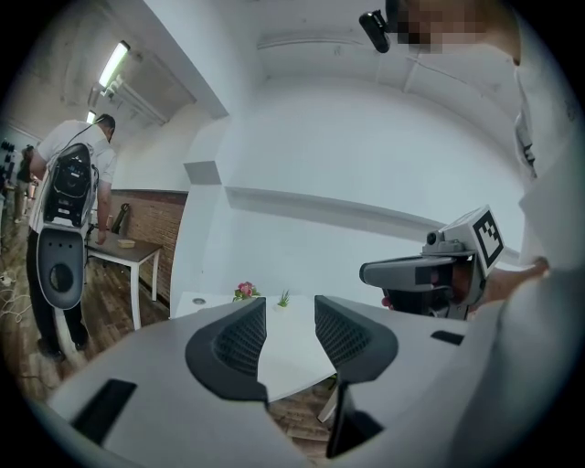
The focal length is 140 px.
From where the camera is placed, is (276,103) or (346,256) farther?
(276,103)

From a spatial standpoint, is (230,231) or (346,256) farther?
(230,231)

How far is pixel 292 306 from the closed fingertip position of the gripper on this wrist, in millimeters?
778

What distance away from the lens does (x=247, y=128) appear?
1.128 meters

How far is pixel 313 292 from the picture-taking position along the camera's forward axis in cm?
101.3

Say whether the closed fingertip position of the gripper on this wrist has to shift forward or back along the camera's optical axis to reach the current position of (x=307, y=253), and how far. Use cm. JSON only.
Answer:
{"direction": "forward", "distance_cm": 94.8}

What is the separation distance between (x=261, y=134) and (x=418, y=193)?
4.626ft

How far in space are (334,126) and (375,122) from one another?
0.411 meters

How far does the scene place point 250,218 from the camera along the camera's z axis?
1168 mm

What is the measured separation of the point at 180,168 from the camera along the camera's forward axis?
1276mm

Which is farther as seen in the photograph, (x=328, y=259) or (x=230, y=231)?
(x=230, y=231)

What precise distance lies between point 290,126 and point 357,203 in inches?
35.34

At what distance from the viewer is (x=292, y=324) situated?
58.1 centimetres

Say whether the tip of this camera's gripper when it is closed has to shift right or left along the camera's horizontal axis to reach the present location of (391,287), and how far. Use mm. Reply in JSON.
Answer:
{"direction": "right", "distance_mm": 101}

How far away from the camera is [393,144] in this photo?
0.913 meters

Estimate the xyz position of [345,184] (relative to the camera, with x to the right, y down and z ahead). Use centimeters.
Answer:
(38.5, -34.4, 92.8)

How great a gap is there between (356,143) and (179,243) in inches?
69.37

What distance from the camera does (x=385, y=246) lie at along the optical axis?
0.968 m

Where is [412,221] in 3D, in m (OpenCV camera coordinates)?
(1.006, -0.086, 0.940)

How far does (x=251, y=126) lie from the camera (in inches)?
44.23

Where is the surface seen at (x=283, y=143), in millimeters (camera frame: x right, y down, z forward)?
(-71, -738, 1042)

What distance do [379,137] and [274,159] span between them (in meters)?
0.930

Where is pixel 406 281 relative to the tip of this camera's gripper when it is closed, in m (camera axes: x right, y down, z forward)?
(0.113, -0.001, 0.008)

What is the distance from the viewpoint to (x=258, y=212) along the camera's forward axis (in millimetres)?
1164

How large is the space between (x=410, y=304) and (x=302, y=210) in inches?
39.58
